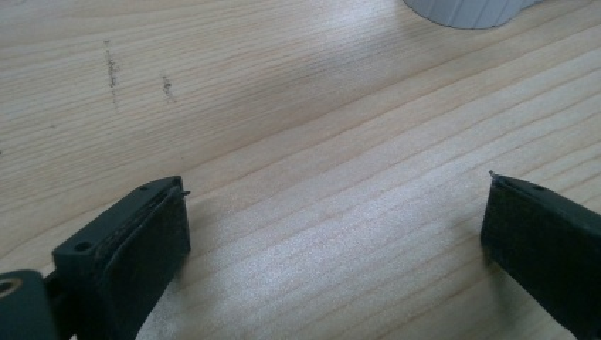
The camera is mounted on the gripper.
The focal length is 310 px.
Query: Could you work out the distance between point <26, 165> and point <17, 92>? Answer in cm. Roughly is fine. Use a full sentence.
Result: The vector from point <26, 165> to point <17, 92> has a length of 4 centimetres.
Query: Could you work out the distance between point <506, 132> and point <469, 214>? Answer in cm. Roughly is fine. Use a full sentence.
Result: The vector from point <506, 132> to point <469, 214> has a length of 4 centimetres.
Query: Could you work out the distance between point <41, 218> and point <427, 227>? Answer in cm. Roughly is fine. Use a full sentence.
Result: The vector from point <41, 218> to point <427, 227> has a length of 13 centimetres.
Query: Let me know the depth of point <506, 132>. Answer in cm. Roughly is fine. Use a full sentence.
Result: From the lens, point <506, 132> is about 11 centimetres away.
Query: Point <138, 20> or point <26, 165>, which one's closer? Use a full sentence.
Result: When point <26, 165> and point <138, 20> are compared by distance to the camera, the closer is point <26, 165>.
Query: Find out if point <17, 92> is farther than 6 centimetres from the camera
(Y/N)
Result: Y
